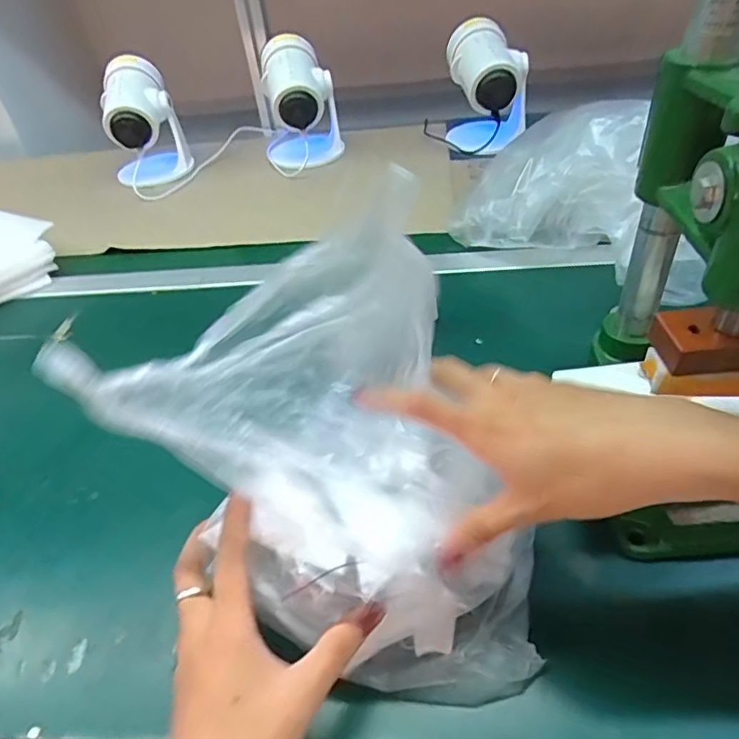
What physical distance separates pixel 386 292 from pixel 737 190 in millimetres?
188

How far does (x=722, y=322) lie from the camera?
0.310 metres

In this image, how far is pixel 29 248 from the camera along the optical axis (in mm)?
669

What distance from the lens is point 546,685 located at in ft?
0.994

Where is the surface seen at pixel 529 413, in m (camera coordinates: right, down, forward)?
(0.083, 0.023, 0.285)

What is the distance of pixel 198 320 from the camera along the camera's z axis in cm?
67.4

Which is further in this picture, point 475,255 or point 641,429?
point 475,255

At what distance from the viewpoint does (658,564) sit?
0.347m

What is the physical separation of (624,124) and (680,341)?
13.12 inches

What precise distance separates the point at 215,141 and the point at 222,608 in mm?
1593

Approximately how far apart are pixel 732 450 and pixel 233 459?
232 millimetres

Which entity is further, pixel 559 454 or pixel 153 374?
pixel 153 374

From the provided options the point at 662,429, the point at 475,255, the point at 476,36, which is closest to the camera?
the point at 662,429

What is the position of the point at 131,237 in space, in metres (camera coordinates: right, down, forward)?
(-0.415, -0.231, 0.964)

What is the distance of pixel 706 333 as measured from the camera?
31.4 centimetres

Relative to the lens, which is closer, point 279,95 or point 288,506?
point 288,506

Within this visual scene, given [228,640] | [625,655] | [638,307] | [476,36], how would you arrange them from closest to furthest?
[228,640], [625,655], [638,307], [476,36]

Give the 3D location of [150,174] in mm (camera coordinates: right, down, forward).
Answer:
(-342, -304, 861)

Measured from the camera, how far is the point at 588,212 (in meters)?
0.532

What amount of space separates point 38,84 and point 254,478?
1.437 m

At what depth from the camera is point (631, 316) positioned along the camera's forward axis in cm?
42.6

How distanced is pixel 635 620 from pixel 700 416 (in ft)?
0.493

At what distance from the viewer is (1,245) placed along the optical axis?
0.665m
